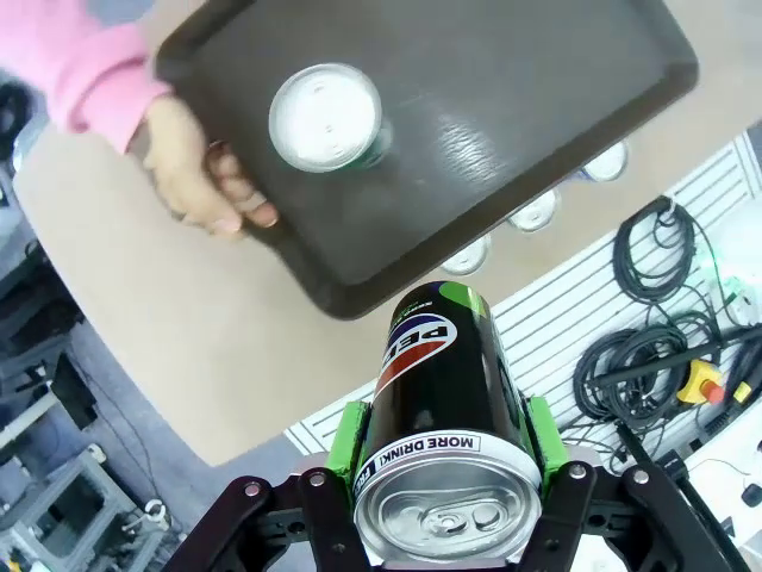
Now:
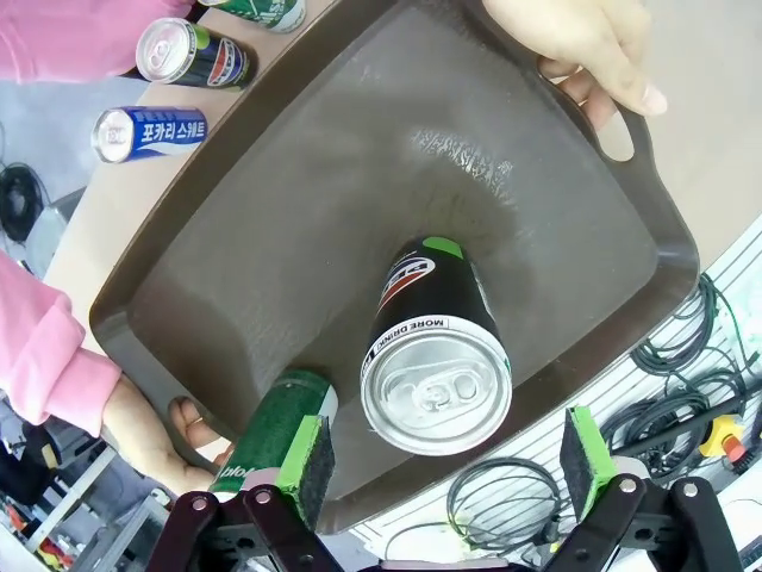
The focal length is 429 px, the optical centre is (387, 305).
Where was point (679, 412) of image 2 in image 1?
[659, 348]
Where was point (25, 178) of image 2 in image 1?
[20, 100]
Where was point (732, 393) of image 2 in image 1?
[707, 340]
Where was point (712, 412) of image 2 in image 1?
[690, 353]
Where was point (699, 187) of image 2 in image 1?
[685, 100]
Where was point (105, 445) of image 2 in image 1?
[47, 391]
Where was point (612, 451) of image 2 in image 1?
[595, 380]
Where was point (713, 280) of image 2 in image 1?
[693, 217]
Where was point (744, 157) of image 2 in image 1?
[722, 87]
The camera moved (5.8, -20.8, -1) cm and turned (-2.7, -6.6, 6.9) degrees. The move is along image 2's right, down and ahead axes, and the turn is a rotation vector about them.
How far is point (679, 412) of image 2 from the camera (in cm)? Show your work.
Match in image 1: (659, 348)
Lens distortion: too large to triangulate
Depth ≈ 62.7 cm
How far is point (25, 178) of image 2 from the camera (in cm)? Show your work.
Match in image 1: (20, 100)
Lens distortion: too large to triangulate
Depth ≈ 144.5 cm
